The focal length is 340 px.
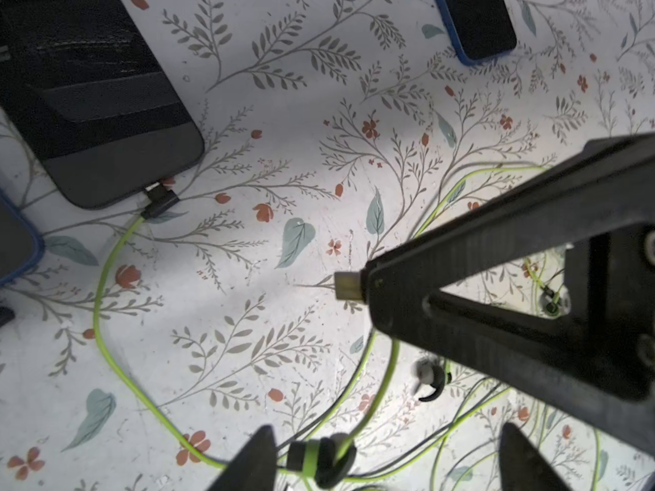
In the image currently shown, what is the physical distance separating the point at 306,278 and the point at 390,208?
0.078m

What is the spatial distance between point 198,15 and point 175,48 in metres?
0.025

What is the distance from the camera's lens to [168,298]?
207mm

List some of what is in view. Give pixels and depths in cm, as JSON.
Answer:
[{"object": "plug", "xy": [348, 288], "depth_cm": 9.4}]

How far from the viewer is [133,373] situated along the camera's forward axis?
0.199 meters

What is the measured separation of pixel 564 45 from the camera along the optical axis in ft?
1.058

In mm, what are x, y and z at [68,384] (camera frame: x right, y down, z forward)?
(-124, 64, 192)

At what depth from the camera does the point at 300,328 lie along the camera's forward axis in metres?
0.224

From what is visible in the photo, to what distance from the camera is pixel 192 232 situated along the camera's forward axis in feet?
0.700

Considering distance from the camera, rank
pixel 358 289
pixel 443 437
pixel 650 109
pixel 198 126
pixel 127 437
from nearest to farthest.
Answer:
pixel 358 289, pixel 127 437, pixel 198 126, pixel 443 437, pixel 650 109

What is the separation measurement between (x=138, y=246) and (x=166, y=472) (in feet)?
0.374

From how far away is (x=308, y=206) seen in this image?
0.764ft

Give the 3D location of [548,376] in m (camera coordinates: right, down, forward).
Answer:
(0.050, 0.028, 0.070)

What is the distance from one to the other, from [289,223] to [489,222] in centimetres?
16.8

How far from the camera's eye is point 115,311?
20.0 centimetres

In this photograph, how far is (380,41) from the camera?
0.854ft

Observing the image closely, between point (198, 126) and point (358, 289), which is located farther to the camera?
point (198, 126)

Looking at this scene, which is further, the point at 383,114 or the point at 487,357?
the point at 383,114
